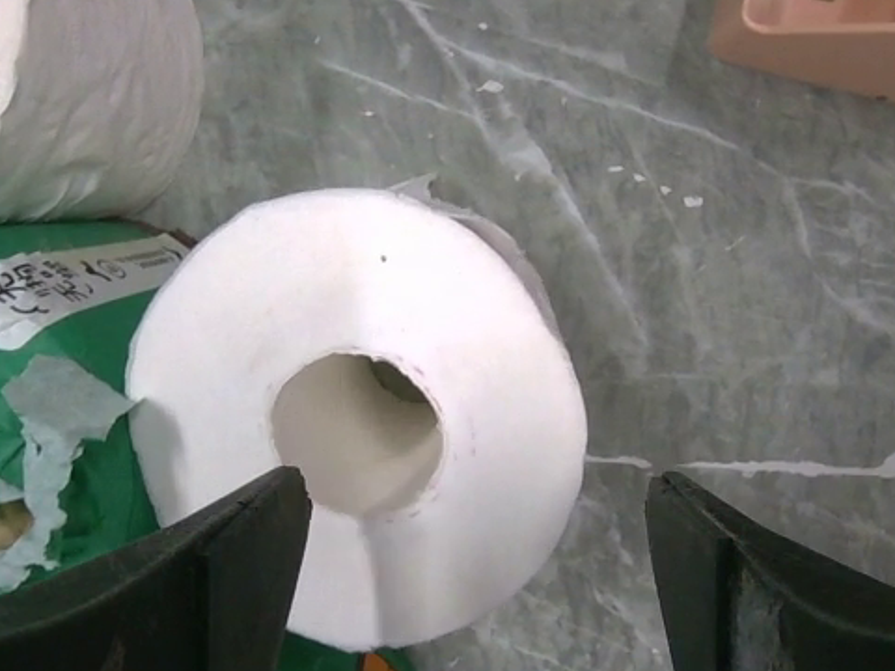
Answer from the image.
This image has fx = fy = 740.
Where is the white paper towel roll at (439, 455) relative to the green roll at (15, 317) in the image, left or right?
right
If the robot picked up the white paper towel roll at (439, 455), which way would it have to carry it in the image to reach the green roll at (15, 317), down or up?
up
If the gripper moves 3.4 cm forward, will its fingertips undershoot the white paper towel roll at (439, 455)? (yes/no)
no
